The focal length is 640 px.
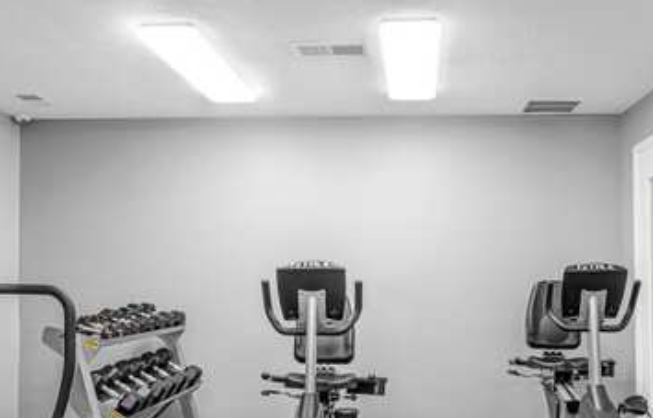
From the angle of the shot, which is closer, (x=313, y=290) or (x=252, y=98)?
(x=313, y=290)

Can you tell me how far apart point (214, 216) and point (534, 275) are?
8.50 feet

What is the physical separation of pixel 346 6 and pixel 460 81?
131 cm

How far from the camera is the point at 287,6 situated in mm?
3226

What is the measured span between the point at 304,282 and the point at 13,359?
3114 millimetres

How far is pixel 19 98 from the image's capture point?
16.1ft

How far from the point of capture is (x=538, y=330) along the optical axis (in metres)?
4.25

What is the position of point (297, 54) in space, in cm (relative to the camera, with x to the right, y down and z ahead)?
(-16, -88, 385)

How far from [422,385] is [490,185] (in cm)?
168

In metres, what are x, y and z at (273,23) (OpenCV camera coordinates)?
(-0.26, -0.94, 3.43)

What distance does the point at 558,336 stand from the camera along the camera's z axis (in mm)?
4167

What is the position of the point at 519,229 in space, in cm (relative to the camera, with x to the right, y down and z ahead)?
(153, 16, 496)

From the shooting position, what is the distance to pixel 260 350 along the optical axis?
5.08m

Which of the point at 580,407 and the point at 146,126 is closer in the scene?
the point at 580,407

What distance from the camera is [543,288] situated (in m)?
4.27

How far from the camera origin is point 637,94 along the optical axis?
176 inches

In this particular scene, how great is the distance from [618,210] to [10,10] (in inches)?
166

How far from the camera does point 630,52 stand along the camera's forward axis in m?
3.68

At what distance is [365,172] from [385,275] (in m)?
0.83

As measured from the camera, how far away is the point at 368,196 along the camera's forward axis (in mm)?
5121

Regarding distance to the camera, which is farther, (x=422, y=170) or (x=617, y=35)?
(x=422, y=170)
